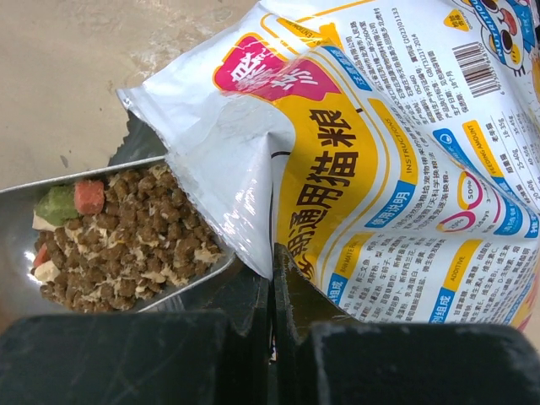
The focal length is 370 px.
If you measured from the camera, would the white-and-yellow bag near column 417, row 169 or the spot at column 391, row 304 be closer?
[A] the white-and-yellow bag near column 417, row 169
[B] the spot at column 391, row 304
A
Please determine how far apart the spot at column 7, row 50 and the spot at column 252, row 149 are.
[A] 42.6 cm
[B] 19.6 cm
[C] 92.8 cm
A
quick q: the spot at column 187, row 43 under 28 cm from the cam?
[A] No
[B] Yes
A
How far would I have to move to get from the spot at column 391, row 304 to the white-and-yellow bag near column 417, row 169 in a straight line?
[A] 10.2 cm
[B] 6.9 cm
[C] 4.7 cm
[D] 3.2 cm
B
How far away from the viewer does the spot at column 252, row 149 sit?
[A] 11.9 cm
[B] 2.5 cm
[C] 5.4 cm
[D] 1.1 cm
A
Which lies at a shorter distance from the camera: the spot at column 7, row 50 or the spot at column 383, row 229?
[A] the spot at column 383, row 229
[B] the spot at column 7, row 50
A
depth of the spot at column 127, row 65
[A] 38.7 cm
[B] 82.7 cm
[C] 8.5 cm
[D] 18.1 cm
A
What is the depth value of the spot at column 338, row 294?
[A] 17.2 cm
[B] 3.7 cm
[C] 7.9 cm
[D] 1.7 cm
A
